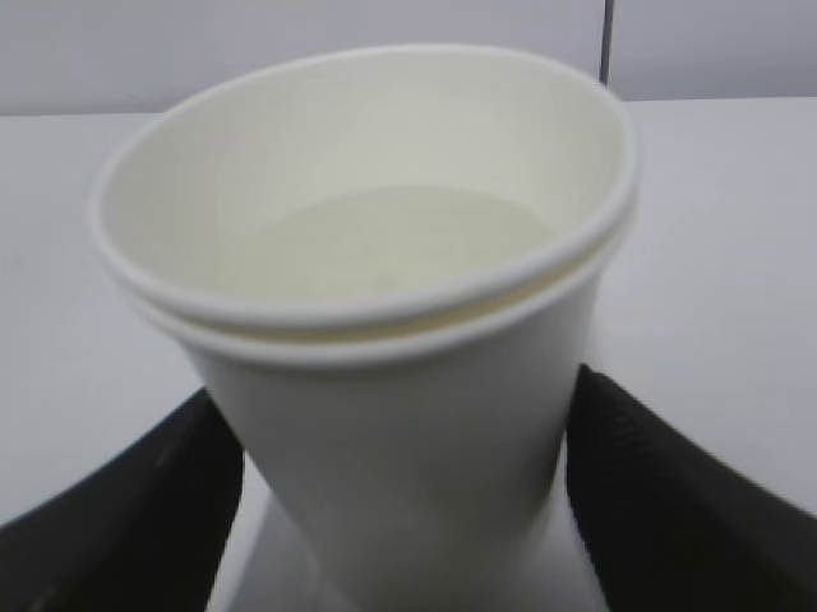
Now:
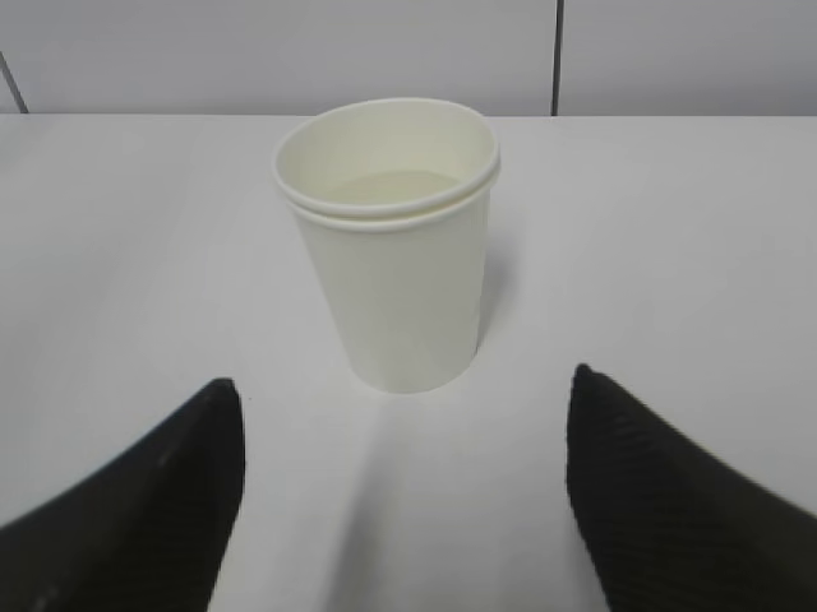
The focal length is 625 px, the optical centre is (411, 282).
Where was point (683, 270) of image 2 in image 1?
out of view
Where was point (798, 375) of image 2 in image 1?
out of view
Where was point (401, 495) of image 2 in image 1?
out of view
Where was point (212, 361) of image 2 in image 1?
hidden
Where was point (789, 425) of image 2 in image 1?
out of view
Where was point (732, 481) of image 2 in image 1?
on the gripper
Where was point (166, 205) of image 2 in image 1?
[58, 237]
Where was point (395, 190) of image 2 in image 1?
[392, 218]
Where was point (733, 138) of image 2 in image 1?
out of view
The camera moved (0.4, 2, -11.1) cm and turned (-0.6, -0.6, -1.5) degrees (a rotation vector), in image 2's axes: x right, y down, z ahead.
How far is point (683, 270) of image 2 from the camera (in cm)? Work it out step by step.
Match in image 1: out of view, so can't triangulate
Estimated depth ≈ 27.8 cm
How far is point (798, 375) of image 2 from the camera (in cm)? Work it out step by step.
Match in image 1: out of view, so can't triangulate
Estimated depth ≈ 22.8 cm
